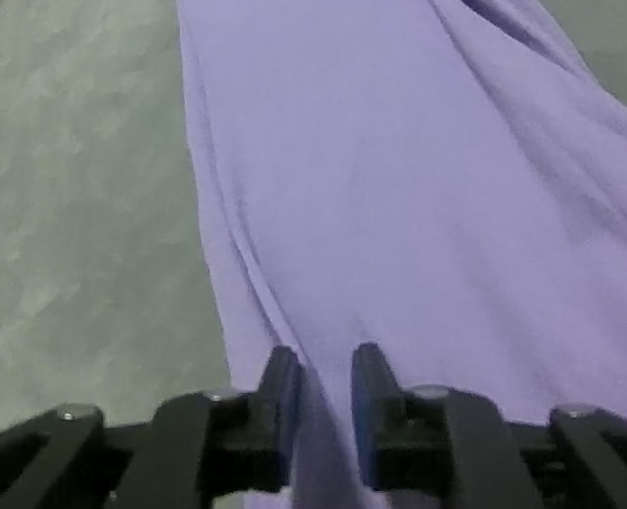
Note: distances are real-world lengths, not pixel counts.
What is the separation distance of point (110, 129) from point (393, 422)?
0.964ft

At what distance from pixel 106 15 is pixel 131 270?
1.138 feet

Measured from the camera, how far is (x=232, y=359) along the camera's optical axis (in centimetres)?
19.3

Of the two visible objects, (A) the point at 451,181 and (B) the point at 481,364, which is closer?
(B) the point at 481,364

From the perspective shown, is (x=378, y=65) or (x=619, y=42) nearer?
(x=619, y=42)

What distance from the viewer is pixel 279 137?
0.247 meters

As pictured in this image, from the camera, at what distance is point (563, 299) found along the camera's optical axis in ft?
0.484

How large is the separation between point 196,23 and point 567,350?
0.292m

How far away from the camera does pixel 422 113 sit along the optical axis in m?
0.211

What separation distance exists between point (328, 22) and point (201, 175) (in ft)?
0.291

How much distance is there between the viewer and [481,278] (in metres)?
0.166

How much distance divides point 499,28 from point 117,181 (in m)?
0.191

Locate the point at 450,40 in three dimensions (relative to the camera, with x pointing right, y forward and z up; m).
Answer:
(0.049, 0.226, 0.076)

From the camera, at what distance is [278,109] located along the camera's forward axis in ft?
0.850

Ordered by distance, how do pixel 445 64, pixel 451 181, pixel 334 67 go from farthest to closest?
pixel 334 67, pixel 445 64, pixel 451 181

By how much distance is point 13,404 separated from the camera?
0.248 meters

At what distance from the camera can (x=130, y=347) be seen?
231 mm

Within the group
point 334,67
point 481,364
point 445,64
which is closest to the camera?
point 481,364

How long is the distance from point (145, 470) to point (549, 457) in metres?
0.056

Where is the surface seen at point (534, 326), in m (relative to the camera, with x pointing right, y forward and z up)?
(0.051, 0.148, -0.017)

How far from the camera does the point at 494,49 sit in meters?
0.205

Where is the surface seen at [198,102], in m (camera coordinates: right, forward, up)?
(-0.053, 0.300, 0.069)

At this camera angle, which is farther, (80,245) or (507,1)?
(80,245)
